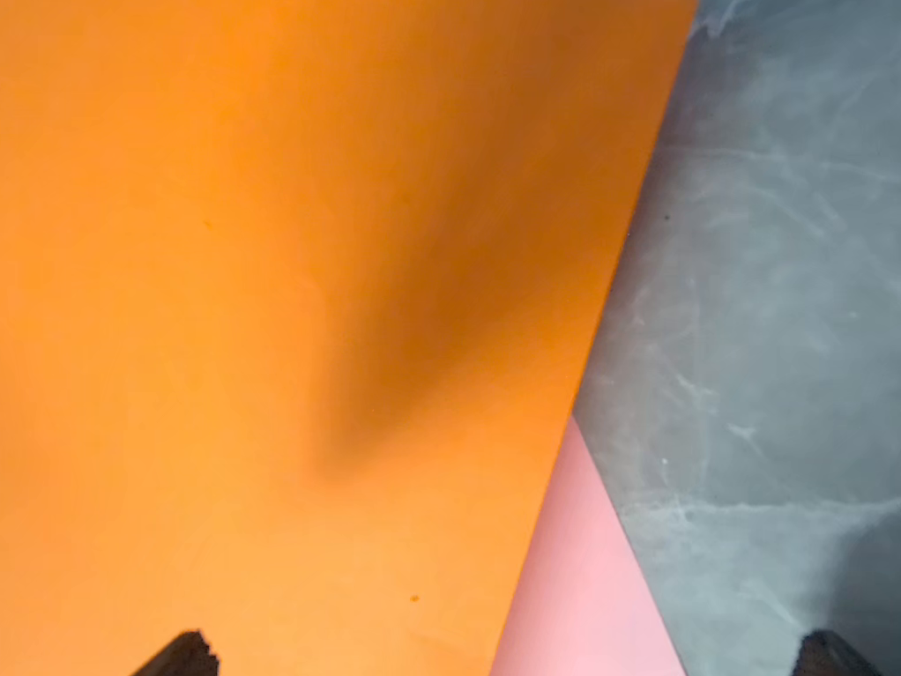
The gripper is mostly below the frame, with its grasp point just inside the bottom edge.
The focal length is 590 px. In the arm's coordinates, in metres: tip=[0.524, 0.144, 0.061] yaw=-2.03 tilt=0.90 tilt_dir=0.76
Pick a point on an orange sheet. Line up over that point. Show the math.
Orange sheet: pixel (226, 222)
Where the gripper would land: (675, 557)
Error right in the image ≈ -0.066 m
Error up in the image ≈ 0.064 m
Image right, in the arm's axes = (cos(yaw), sin(yaw)) = (cos(-2.03), sin(-2.03)) = (-0.443, -0.896)
Image up, in the arm's axes = (-sin(yaw), cos(yaw)) = (0.896, -0.443)
Move = error right * image right + error up * image up = -0.066 * (-0.443, -0.896) + 0.064 * (0.896, -0.443) = (0.087, 0.031) m
Goal = tip + move = (0.524, 0.144) + (0.087, 0.031) = (0.611, 0.175) m
Length of the move = sqrt(0.087^2 + 0.031^2) = 0.092 m
Lined up before the move (within 0.02 m)? 0.092 >= 0.02, so no
